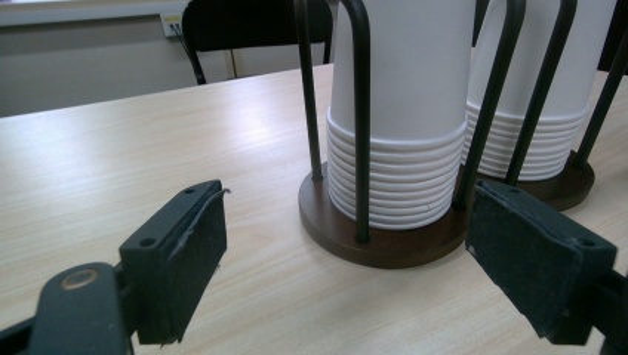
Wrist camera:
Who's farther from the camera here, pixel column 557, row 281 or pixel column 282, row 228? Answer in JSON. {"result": "pixel column 282, row 228"}
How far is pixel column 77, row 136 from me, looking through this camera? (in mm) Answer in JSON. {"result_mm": 331}
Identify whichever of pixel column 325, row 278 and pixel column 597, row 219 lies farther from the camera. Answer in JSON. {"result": "pixel column 597, row 219"}
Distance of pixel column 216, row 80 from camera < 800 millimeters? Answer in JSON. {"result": false}
